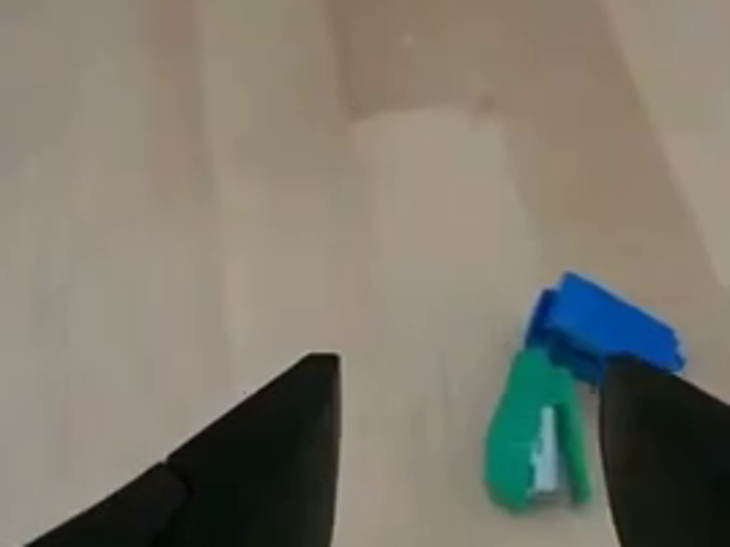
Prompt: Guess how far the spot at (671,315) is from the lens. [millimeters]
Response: 249 mm

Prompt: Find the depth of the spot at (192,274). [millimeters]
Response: 270 mm

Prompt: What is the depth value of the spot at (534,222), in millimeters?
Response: 268 mm

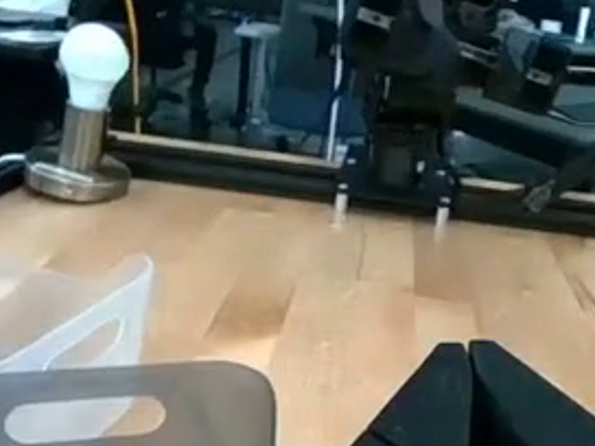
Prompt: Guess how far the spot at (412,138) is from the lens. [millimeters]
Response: 731 mm

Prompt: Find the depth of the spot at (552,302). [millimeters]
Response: 568 mm

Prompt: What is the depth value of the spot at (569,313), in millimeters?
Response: 552 mm

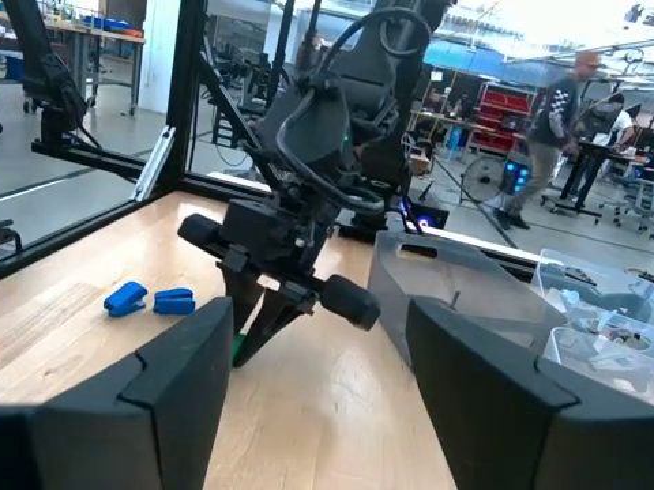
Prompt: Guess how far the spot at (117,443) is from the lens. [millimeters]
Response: 49 mm

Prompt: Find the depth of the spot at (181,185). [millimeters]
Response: 774 mm

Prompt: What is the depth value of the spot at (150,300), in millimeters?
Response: 428 mm

